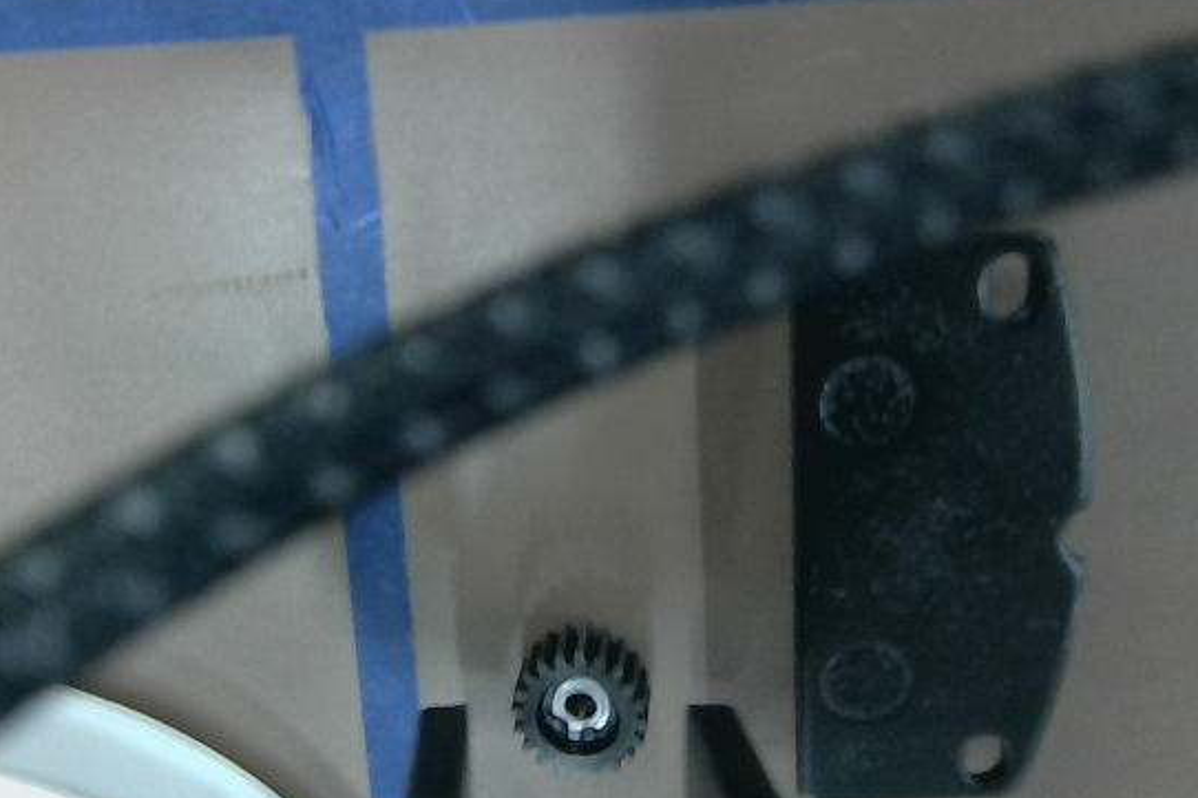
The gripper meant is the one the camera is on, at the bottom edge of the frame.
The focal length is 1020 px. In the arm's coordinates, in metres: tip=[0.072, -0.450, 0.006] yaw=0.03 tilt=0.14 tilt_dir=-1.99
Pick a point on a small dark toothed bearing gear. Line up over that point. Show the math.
Small dark toothed bearing gear: pixel (582, 688)
Spot straight below the gripper: (576, 745)
Error right in the image: about 0.000 m
Error up in the image: about 0.009 m
Image right, in the arm's axes = (cos(yaw), sin(yaw)) = (cos(0.03), sin(0.03)) = (1.000, 0.030)
Image up, in the arm's axes = (-sin(yaw), cos(yaw)) = (-0.030, 1.000)
Move = error right * image right + error up * image up = 0.000 * (1.000, 0.030) + 0.009 * (-0.030, 1.000) = (0.000, 0.009) m
Target = tip + move = (0.072, -0.450) + (0.000, 0.009) = (0.072, -0.441) m
Length of the move = sqrt(0.000^2 + 0.009^2) = 0.009 m
Lined up before moving (within 0.02 m)? 0.009 < 0.02, so yes
